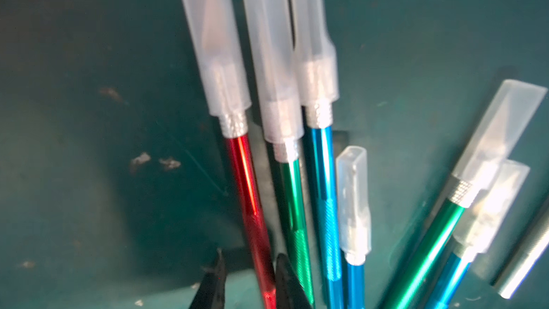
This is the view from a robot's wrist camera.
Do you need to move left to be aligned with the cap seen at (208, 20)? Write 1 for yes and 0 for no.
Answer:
1
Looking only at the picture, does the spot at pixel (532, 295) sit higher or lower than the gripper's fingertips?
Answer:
The spot at pixel (532, 295) is lower in the picture.
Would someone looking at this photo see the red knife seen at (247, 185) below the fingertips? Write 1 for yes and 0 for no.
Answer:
0.
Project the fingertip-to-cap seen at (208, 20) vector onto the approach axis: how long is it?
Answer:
For the fingertips to be even with the cap seen at (208, 20), the arm must advance 0.7 cm.
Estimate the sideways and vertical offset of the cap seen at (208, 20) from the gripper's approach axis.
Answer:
The in-plane displacement from the gripper axis to the cap seen at (208, 20) amounts to 1.2 cm to the left and 8.1 cm up.
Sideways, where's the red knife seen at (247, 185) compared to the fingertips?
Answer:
To line the gripper up with the red knife seen at (247, 185), it needs to move 0.1 cm to the left.
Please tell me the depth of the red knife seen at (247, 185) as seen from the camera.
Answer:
The image puts the red knife seen at (247, 185) at a depth of 8.0 cm.
